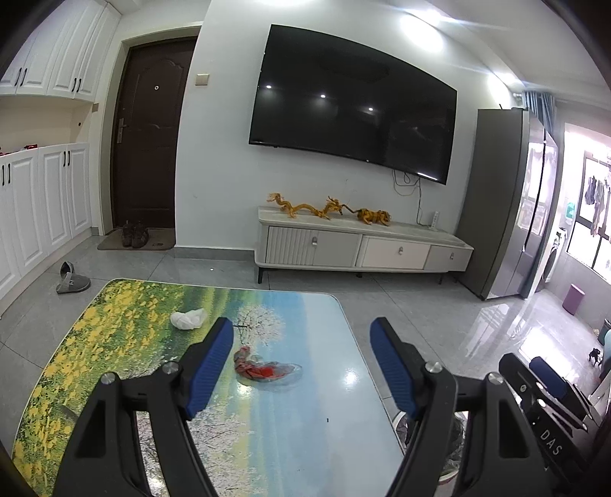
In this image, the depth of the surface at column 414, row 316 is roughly one hundred thirty-three centimetres.
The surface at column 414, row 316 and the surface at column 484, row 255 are one hundred one centimetres apart.
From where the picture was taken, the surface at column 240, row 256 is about one hundred sixty-six centimetres away.
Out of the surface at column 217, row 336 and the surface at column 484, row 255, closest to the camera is the surface at column 217, row 336.
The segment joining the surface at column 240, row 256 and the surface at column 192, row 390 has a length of one hundred sixty-four centimetres.
